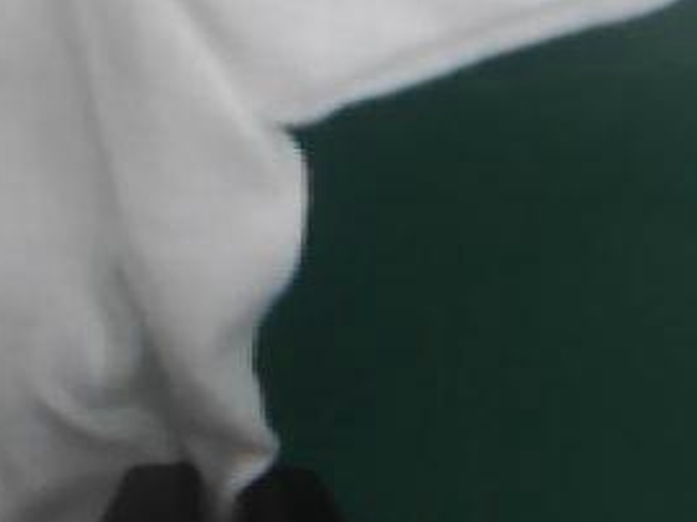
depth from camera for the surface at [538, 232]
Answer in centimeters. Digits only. 13.8
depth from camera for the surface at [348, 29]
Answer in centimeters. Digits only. 12.1
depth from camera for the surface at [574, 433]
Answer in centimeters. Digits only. 14.8
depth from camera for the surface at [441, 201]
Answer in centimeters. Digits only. 13.6
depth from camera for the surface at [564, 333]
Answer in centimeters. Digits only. 14.3
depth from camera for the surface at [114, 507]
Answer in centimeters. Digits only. 10.7
